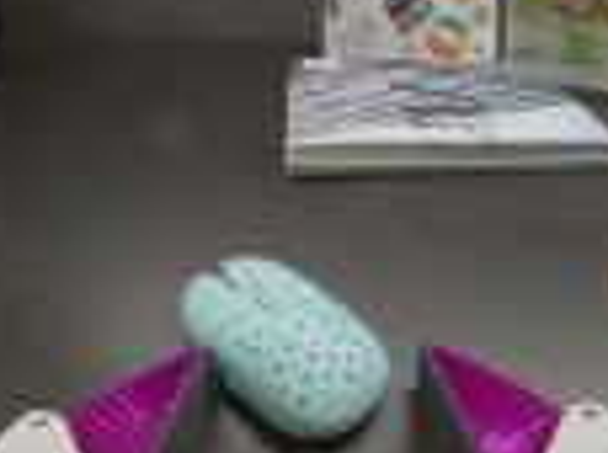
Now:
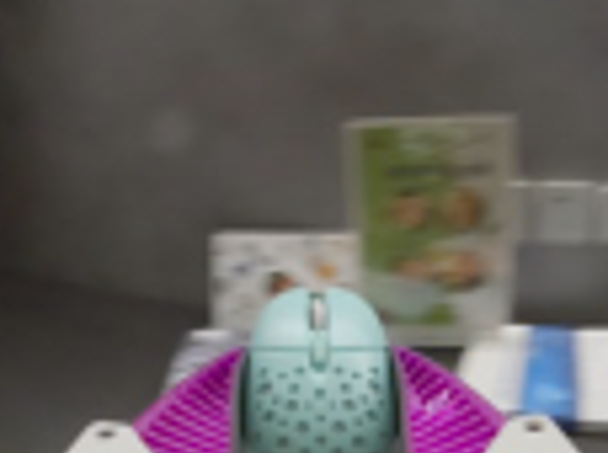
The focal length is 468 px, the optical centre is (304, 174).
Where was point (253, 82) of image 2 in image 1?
out of view
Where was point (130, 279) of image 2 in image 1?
[200, 21]
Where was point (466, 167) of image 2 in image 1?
out of view
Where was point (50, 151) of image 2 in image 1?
out of view
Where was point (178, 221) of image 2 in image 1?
out of view
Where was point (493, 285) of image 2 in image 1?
out of view
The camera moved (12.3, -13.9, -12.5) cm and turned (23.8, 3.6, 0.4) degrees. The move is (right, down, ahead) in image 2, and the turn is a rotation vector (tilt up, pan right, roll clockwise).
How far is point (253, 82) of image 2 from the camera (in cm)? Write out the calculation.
Match in image 1: out of view, so can't triangulate
Depth: about 71.4 cm
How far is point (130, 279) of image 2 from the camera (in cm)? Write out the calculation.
Match in image 1: (200, 21)
Lens distortion: too large to triangulate
Depth: about 81.3 cm
